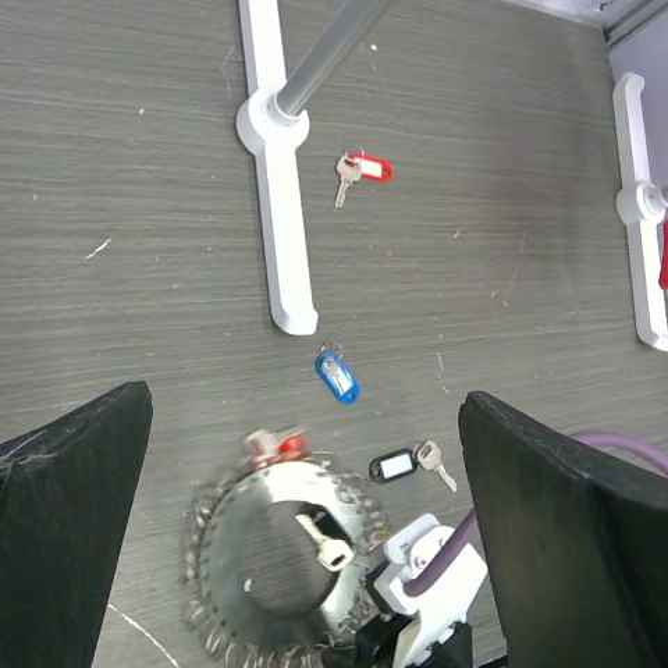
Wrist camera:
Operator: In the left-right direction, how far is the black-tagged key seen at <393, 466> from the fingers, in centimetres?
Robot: Right: 7.1 cm.
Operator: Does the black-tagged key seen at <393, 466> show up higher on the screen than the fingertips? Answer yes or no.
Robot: No.
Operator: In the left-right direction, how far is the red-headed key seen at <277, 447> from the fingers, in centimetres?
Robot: Left: 2.5 cm.
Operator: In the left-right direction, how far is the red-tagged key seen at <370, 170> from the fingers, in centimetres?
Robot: Right: 5.7 cm.
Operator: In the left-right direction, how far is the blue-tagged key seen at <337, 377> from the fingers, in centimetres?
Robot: Right: 2.3 cm.
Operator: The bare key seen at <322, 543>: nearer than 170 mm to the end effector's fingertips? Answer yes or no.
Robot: No.
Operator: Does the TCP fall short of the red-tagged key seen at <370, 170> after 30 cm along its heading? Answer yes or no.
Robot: Yes.
